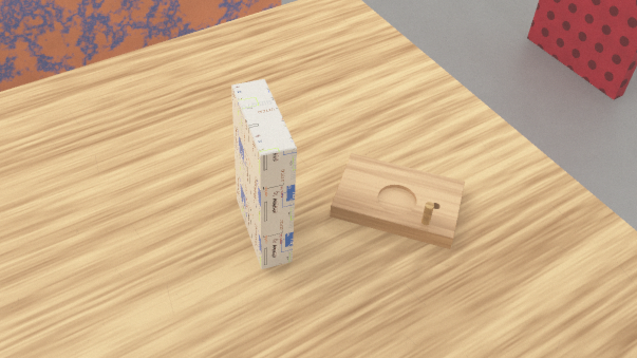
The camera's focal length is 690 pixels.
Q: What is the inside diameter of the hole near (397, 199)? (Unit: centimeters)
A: 3.5
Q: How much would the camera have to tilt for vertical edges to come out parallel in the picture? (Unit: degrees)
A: 47
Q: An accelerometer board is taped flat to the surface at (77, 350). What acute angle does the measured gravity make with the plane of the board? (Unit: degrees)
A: 90
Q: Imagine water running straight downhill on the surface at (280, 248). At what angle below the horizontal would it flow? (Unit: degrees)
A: 90
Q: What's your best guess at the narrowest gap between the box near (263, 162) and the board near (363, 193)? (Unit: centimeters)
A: 4.7
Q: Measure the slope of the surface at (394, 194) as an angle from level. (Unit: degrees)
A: 0
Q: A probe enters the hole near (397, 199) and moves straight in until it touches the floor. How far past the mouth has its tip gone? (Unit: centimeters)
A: 0.4
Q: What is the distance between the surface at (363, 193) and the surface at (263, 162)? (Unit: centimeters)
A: 15.9
